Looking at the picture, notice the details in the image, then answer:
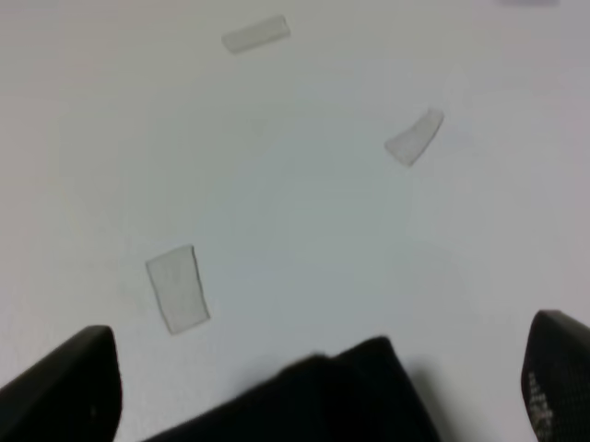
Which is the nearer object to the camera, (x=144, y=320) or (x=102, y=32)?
(x=144, y=320)

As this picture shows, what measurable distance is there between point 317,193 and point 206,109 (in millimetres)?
64

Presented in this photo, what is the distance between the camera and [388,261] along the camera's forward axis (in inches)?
7.55

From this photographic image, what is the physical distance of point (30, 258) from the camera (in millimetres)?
195

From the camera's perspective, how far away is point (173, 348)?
0.177 meters

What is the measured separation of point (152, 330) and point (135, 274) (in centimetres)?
2.1

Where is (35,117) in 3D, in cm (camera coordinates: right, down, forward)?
(-10.7, -4.2, 23.5)

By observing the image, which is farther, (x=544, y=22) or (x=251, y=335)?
(x=544, y=22)

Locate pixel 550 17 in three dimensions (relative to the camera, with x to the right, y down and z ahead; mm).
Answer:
(114, -89, 251)

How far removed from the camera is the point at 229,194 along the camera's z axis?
0.208 metres

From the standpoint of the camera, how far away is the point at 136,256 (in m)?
0.195

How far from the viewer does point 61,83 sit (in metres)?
0.245

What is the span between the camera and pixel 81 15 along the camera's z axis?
268 millimetres

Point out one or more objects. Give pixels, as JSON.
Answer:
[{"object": "black short sleeve", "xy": [341, 396]}]

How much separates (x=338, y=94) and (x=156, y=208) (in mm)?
88

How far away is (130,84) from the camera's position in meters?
0.243

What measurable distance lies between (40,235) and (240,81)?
3.98 inches
